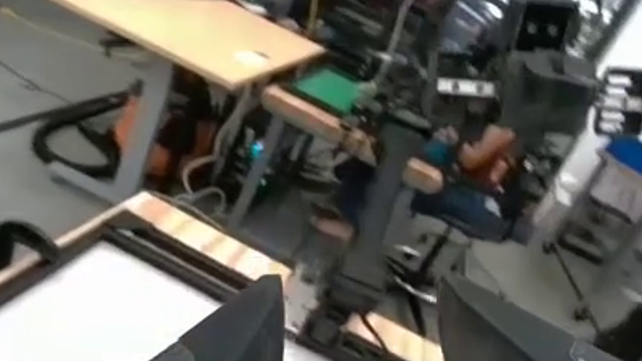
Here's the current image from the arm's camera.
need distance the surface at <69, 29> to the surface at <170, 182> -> About 8.9 ft apart.
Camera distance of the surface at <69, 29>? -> 15.3 ft or so.
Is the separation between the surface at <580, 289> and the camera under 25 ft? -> yes
